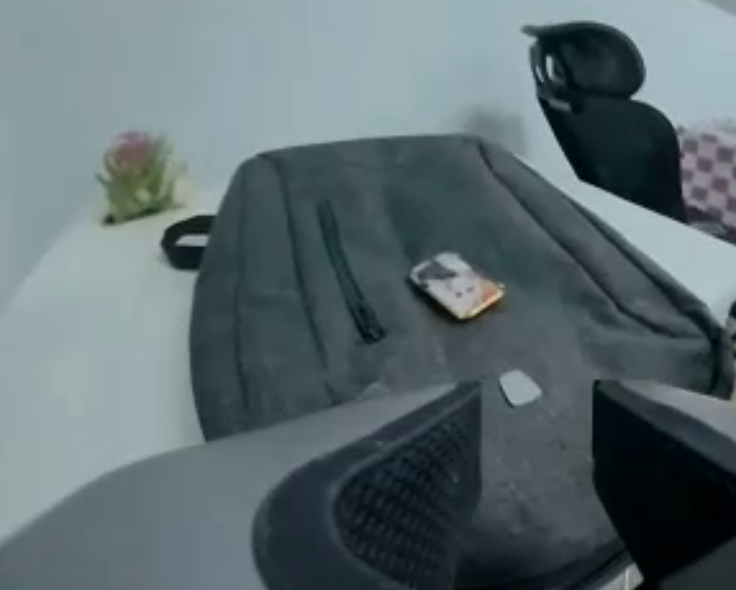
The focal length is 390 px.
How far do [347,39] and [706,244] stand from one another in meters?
0.80

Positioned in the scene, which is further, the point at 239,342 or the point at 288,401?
the point at 239,342

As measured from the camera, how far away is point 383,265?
12.84 inches

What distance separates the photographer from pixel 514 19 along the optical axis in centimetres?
80.9

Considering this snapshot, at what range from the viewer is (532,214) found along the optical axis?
1.091ft

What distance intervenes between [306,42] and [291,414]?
0.80 meters

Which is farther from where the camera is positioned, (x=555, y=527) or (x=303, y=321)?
(x=303, y=321)

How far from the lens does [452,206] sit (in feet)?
1.17

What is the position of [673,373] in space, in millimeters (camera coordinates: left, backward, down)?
(-165, -179, 56)

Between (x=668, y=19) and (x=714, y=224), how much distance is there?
0.86 meters

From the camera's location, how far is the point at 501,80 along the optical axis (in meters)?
0.89

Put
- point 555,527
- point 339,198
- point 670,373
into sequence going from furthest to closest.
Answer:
point 339,198
point 670,373
point 555,527

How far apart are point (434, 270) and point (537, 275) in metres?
0.08

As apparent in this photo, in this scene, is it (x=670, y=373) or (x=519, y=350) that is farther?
(x=519, y=350)

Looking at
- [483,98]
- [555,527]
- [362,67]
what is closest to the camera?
[555,527]

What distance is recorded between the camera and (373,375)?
22.6 cm

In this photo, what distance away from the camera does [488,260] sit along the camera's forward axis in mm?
310

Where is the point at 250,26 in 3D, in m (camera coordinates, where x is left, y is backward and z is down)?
(0.277, -0.704, -0.502)

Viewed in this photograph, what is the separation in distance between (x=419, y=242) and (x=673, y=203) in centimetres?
56.6

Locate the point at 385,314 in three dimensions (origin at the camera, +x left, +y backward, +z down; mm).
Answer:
(-12, -281, 13)

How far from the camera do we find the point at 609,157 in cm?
67.0

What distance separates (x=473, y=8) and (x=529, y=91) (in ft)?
0.97

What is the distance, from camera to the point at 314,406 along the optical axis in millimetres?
198
